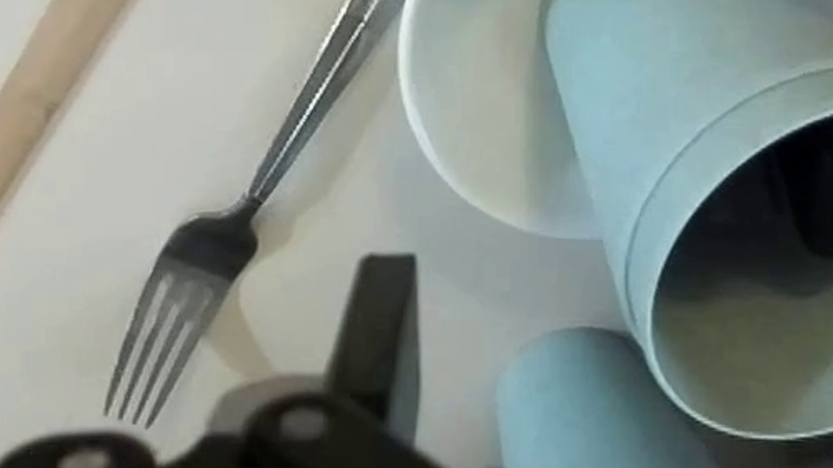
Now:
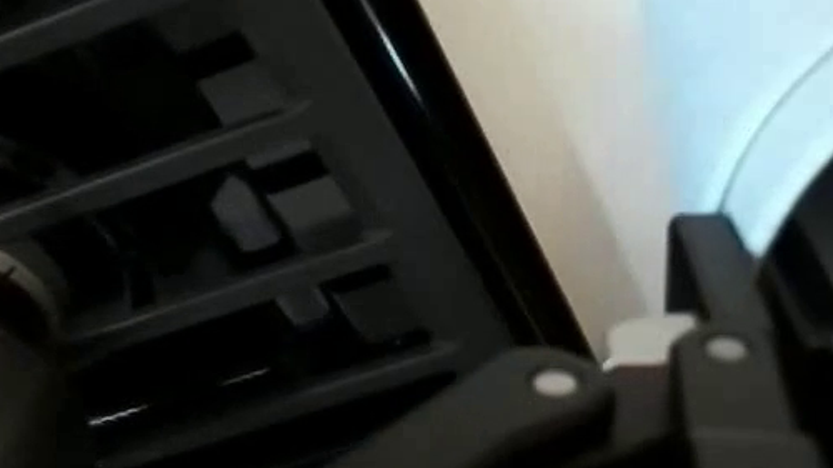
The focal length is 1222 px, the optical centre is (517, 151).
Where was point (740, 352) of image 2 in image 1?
on the gripper
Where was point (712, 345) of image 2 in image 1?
on the gripper
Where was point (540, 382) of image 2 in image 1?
on the gripper
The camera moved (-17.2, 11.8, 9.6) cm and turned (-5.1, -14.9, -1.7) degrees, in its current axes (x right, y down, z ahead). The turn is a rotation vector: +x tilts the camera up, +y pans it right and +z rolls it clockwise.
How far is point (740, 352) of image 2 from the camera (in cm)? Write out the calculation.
In image 1: it moves with the camera, so can't triangulate
Estimated depth ~ 12.7 cm
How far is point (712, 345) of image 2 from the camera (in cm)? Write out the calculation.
In image 1: it moves with the camera, so can't triangulate
Estimated depth ~ 12.8 cm
